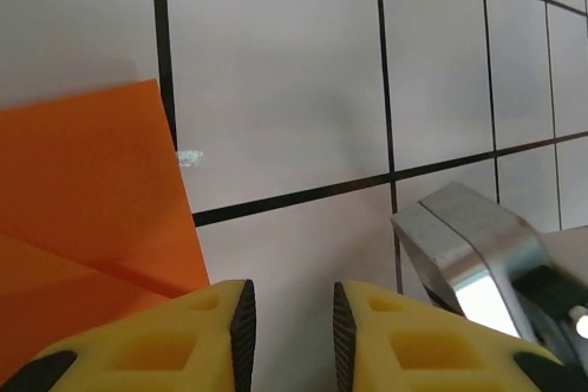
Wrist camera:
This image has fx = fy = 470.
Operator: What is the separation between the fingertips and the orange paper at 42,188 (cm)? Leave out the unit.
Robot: 6.0
